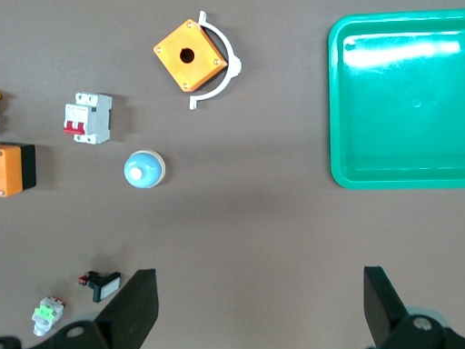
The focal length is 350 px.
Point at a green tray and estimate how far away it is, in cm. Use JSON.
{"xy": [443, 96], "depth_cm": 54.3}
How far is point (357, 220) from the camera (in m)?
0.586
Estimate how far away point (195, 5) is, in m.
0.552
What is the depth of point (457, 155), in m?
0.555
